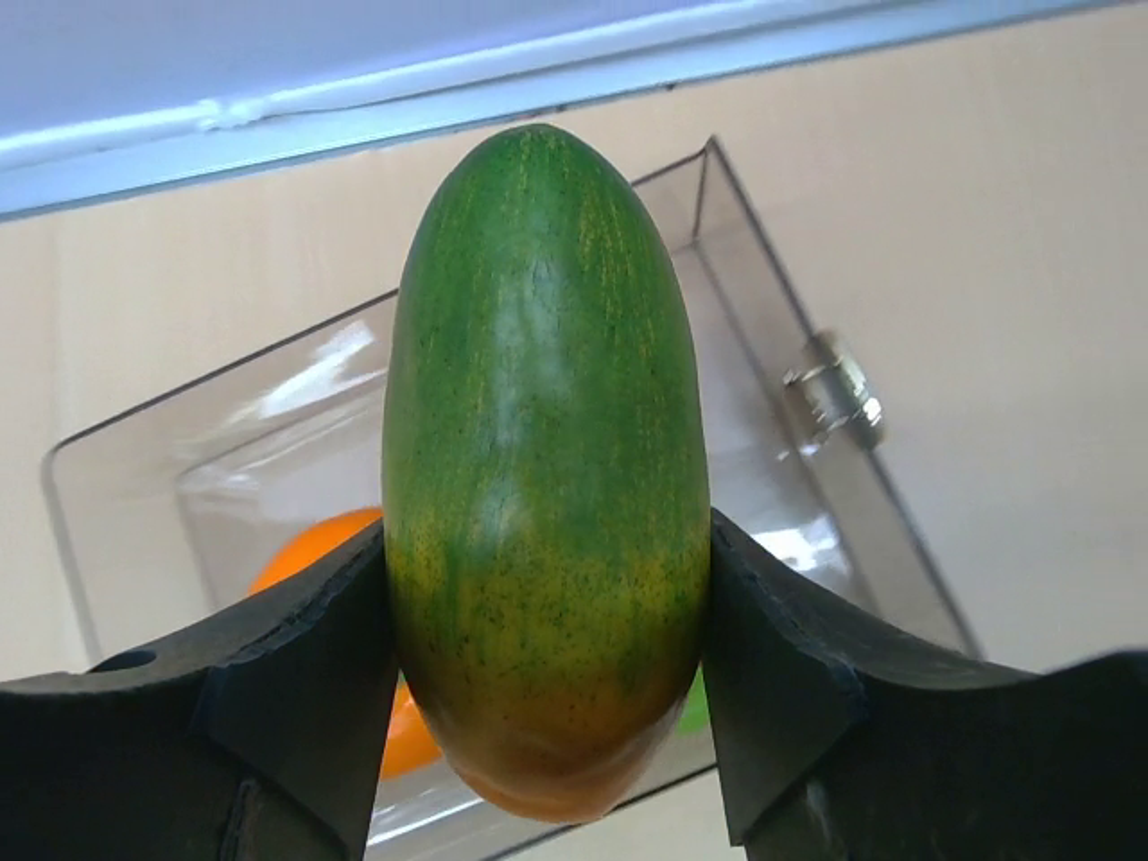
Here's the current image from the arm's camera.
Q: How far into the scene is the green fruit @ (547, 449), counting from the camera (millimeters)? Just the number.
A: 98
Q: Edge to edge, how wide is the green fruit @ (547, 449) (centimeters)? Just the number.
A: 5.1
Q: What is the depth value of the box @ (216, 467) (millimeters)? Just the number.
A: 270
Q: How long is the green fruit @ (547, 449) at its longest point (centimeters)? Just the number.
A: 11.5
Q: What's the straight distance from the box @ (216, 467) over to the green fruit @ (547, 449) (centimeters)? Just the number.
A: 21.9
